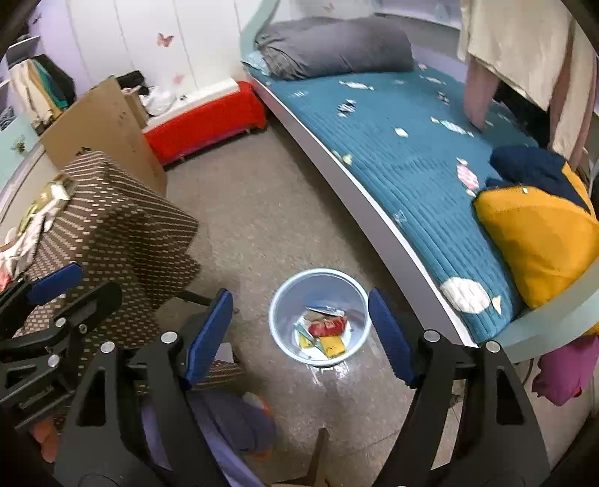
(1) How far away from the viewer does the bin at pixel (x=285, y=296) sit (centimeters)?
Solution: 58.6
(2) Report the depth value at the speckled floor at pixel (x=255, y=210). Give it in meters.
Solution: 1.087
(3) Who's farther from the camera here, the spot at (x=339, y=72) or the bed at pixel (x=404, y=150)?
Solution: spot at (x=339, y=72)
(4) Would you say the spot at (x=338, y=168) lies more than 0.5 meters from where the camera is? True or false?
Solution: True
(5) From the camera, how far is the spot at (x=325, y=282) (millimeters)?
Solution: 626
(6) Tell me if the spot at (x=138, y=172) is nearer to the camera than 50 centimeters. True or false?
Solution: False
